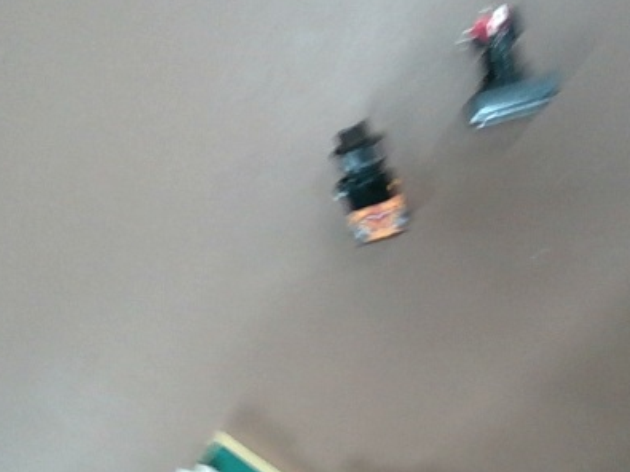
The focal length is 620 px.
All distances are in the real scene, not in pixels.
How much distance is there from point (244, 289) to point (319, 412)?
11.9 centimetres

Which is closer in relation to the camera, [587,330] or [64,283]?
[587,330]

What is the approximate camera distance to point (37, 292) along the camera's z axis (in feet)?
1.645

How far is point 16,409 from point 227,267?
250 mm

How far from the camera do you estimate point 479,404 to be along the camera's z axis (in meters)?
0.473

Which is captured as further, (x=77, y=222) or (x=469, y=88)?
(x=77, y=222)

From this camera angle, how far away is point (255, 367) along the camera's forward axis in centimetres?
49.1

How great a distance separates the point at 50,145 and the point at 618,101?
39.8cm

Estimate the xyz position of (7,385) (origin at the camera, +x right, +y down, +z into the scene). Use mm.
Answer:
(-276, 133, 530)

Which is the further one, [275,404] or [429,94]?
[275,404]

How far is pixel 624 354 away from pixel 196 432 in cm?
34.1

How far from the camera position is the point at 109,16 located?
1.430 ft

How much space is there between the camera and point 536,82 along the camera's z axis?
38.5cm

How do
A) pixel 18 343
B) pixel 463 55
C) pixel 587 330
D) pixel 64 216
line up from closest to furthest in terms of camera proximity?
pixel 463 55 → pixel 587 330 → pixel 64 216 → pixel 18 343

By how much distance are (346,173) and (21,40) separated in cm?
25.7

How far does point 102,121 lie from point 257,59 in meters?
0.125

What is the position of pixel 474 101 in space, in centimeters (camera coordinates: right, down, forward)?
(9.8, -8.2, 39.2)

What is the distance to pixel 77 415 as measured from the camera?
52.8 centimetres

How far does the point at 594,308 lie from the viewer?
1.447ft

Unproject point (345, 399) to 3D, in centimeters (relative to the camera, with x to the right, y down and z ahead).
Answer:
(2.4, 13.1, 48.8)

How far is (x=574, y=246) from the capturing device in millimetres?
432

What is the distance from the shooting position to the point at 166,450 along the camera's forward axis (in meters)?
0.524

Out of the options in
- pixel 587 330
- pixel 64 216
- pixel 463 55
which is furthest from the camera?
pixel 64 216
